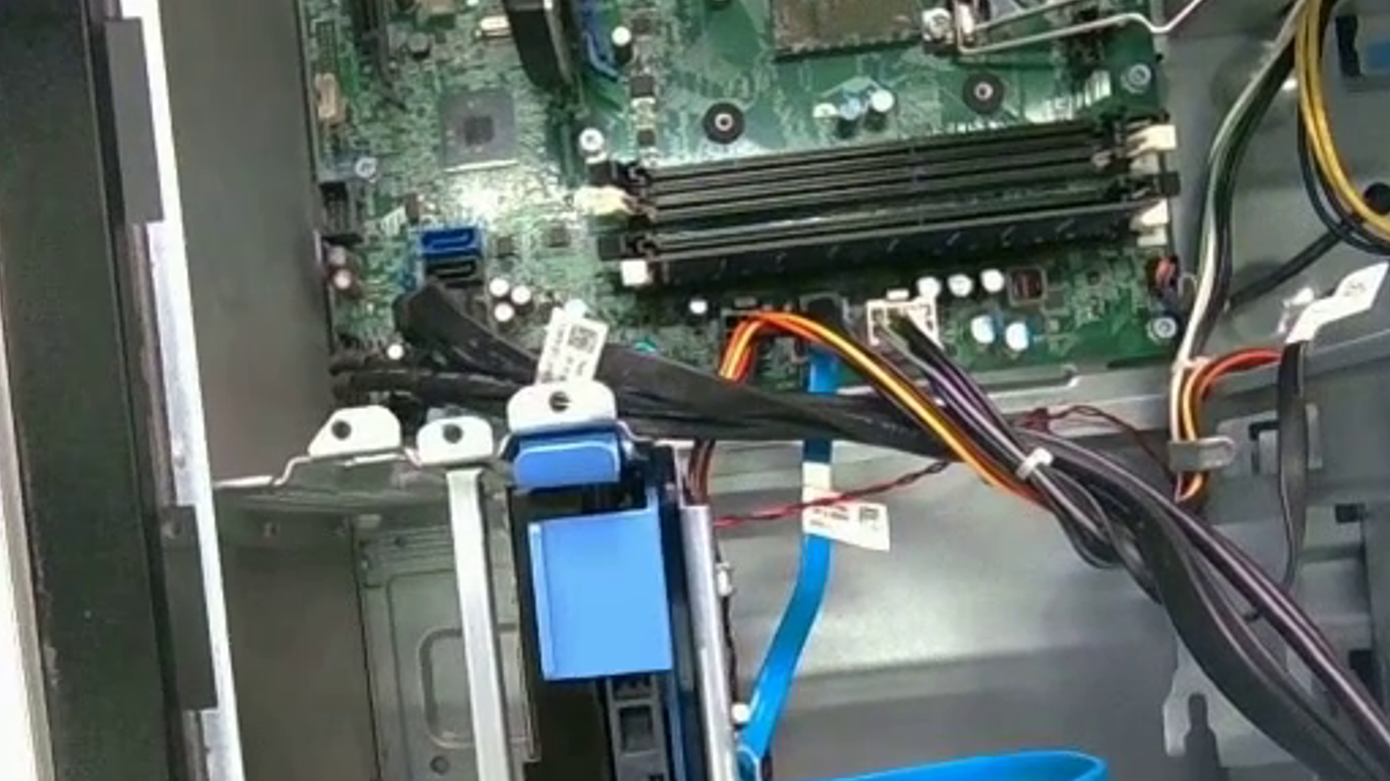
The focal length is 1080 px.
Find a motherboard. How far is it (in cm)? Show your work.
Pixel: (667, 110)
Endpoints: (314, 129), (1168, 129)
Span in pixels = 1168 - 314 = 854 px
Actual span ≈ 24.0 cm
Depth = focal length · actual span / span in pixels = 1080 · 24.0 / 854 = 30.4 cm
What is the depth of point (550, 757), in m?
0.181
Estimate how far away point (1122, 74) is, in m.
0.307
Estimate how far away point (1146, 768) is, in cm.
32.6
